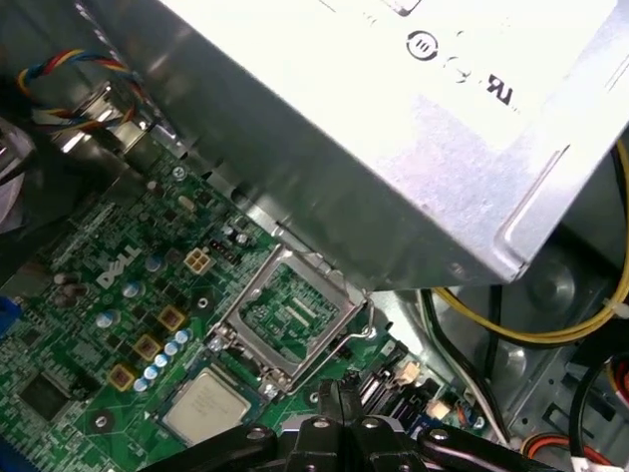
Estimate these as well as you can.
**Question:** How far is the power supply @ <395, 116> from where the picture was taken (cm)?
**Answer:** About 7.4 centimetres.

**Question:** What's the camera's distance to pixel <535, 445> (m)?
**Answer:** 0.177 metres or so.

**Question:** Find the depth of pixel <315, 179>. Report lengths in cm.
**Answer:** The camera is 10.3 centimetres from pixel <315, 179>.

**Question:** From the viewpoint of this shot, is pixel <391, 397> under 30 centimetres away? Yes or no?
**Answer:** yes

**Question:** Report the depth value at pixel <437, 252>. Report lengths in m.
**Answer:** Estimated at 0.085 metres.

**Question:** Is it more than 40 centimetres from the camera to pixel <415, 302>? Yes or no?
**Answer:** no

